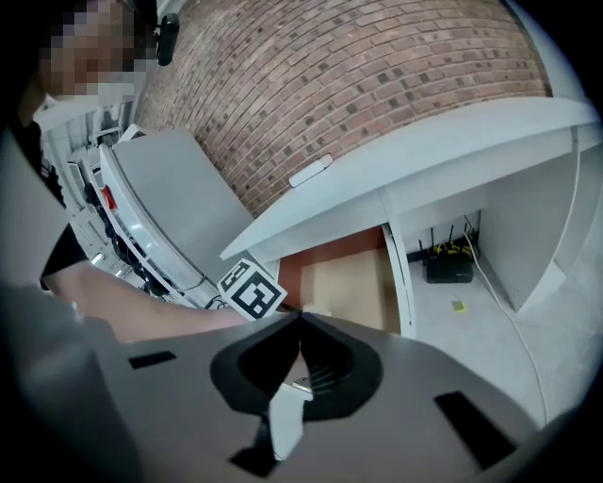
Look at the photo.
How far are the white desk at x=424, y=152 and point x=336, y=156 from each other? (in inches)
23.1
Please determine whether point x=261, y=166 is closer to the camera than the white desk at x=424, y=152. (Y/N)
N
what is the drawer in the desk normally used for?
It's used for storing small items out of sight.
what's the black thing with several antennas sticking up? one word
Router
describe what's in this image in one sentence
A fisheye wrist-camera view shows a gripper near an open drawer in a white desk against a brick wall, with a person's arm on the left and networking gear on the right.
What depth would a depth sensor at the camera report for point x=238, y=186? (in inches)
34.2
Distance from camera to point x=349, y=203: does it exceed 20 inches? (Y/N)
N
